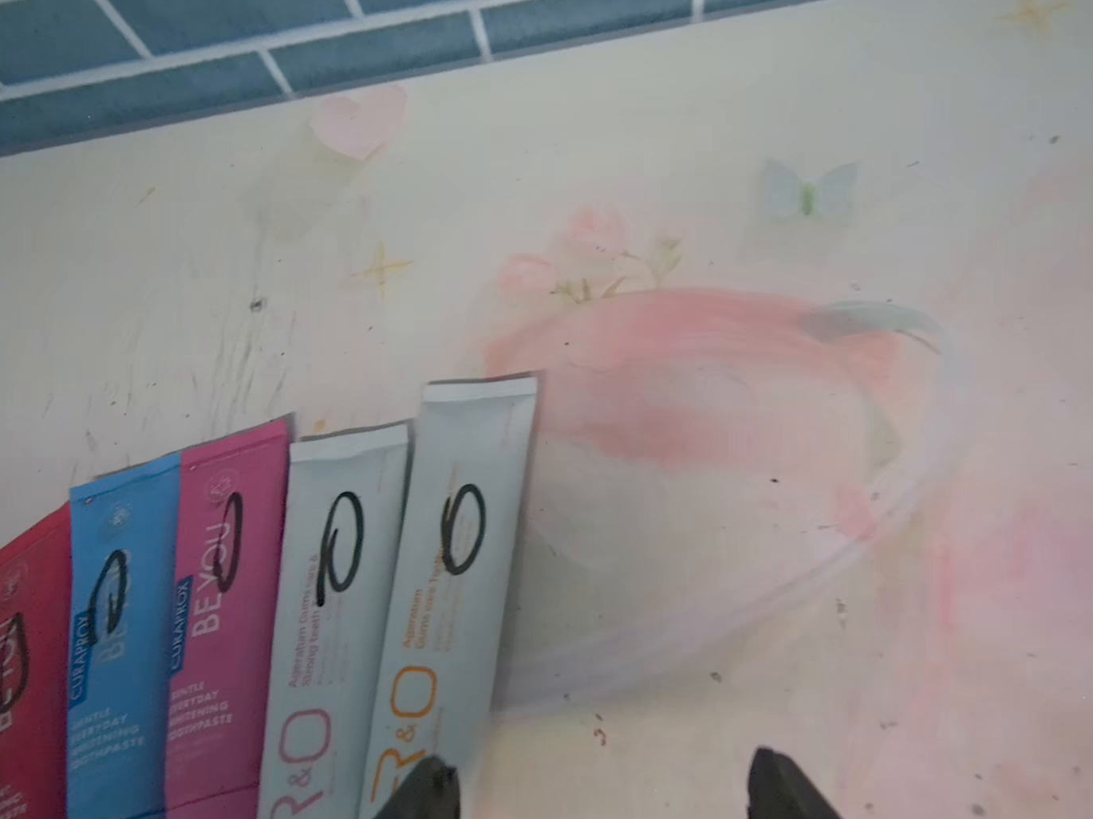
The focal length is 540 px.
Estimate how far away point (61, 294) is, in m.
0.262
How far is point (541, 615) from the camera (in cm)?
18.8
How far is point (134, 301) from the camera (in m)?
0.254
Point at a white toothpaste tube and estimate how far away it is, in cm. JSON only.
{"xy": [477, 416], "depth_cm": 21.2}
